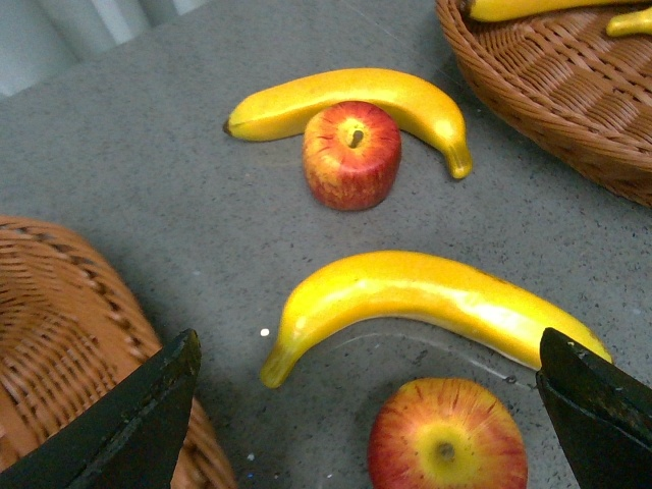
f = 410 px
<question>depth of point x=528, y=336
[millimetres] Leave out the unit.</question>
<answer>213</answer>
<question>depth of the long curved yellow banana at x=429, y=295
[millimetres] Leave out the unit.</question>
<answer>224</answer>
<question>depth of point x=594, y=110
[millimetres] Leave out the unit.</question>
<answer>305</answer>
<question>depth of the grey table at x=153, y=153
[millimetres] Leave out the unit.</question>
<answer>339</answer>
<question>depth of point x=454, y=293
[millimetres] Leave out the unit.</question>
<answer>222</answer>
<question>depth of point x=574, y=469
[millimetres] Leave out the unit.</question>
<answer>88</answer>
